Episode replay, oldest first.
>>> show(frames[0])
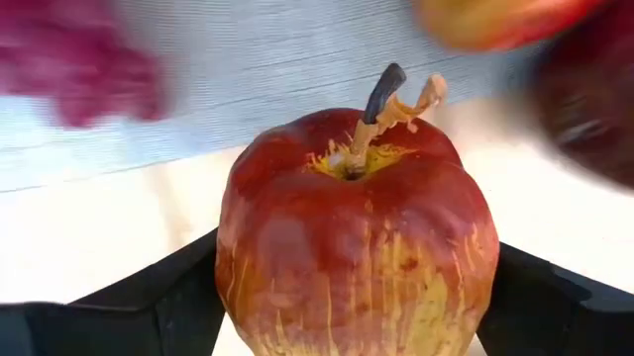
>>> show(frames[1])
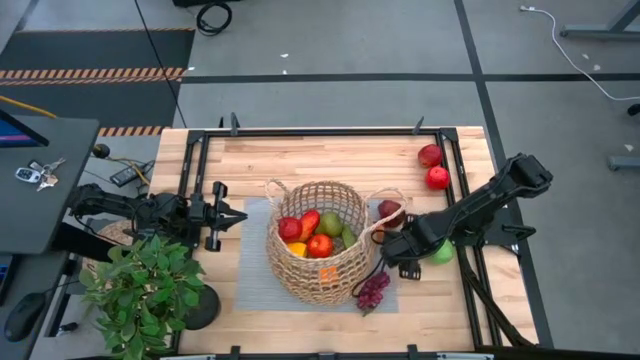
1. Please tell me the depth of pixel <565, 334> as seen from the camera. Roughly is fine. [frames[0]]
6 centimetres
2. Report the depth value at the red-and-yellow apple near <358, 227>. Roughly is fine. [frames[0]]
6 centimetres
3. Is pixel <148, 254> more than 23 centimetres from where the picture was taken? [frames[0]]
no
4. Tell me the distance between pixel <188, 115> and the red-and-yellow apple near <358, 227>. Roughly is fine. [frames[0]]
11 centimetres
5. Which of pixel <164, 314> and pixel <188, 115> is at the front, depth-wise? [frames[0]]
pixel <164, 314>
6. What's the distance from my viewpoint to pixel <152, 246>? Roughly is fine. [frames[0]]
17 centimetres
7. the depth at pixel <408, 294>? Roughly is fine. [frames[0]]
6 centimetres
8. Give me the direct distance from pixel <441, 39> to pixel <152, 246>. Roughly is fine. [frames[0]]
16 centimetres
